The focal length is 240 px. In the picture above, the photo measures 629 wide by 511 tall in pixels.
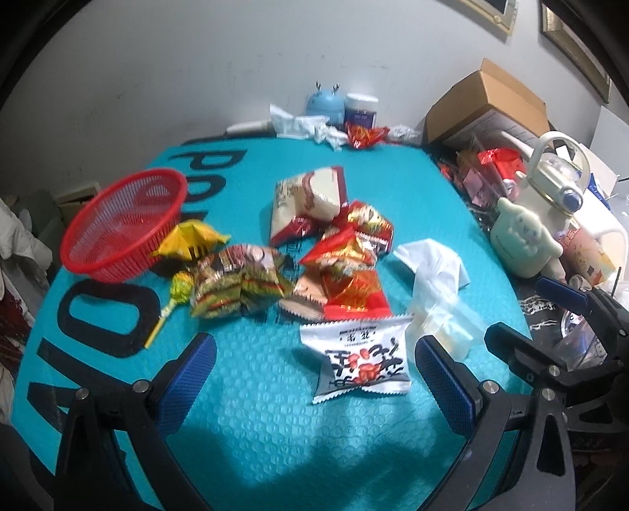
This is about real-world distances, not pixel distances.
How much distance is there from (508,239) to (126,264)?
407 millimetres

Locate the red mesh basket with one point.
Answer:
[122, 223]

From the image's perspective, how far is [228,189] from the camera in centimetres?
31.8

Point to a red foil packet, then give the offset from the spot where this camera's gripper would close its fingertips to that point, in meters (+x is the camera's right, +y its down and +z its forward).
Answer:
[354,291], offset (0.028, -0.017, 0.034)

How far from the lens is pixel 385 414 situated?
144mm

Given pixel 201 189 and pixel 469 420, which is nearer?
pixel 469 420

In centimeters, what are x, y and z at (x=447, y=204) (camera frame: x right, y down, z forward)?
(19.8, -9.1, 31.0)

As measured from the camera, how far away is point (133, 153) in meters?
0.518

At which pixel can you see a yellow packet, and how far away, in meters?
(193, 239), 0.191 meters

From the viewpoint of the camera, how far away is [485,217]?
12.78 inches

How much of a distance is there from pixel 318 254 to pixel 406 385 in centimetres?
11.8

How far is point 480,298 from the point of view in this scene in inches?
8.10

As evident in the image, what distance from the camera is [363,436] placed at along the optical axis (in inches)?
5.24

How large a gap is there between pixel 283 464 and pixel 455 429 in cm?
11.7

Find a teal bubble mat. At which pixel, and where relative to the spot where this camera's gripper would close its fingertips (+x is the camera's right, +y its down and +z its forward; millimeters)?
(275, 413), offset (-26, 67, 13)

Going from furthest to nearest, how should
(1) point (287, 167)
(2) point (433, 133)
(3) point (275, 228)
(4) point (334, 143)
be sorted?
(2) point (433, 133)
(4) point (334, 143)
(1) point (287, 167)
(3) point (275, 228)

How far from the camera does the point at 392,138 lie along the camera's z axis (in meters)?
0.455

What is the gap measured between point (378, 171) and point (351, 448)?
372 millimetres

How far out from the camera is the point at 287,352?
0.175 m

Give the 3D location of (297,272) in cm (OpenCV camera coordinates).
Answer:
(-1.5, 0.5, 22.6)

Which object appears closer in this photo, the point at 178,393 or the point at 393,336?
the point at 178,393

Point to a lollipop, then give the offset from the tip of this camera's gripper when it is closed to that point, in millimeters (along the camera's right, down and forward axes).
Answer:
[173, 303], offset (-121, -3, 52)

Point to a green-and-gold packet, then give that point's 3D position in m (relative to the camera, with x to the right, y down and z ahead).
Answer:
(236, 283), at (-0.055, 0.012, 0.166)
